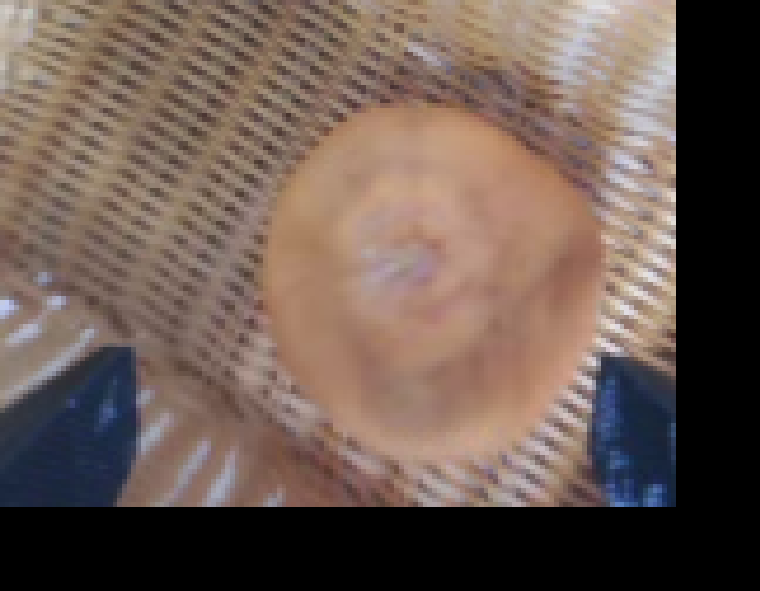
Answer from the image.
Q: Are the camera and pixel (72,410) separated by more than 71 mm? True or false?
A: true
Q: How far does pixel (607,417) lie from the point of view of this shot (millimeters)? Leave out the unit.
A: 115
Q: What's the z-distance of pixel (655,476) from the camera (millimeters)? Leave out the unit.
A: 100
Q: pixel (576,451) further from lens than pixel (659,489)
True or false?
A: true
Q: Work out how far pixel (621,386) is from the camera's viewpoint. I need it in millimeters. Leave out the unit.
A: 109
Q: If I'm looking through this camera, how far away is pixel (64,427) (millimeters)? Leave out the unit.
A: 97
